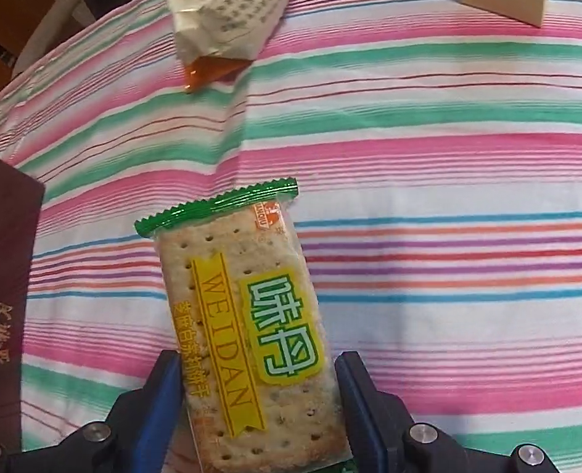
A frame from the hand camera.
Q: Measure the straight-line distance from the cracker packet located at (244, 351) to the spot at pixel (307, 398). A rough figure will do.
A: About 2 cm
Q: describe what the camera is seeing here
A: A clear-wrapped packet of crackers with green and yellow labelling sits between dark gripper fingers over a striped cloth, with parts of other items at the edges.
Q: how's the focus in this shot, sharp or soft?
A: A bit soft
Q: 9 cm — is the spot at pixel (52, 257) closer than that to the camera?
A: No
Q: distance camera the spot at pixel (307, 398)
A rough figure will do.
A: About 10 cm
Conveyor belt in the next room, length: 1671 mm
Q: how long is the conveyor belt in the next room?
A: 1671 mm
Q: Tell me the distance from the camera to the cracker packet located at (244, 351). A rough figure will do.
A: About 11 cm
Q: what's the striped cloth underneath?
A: The cracker packet and other items
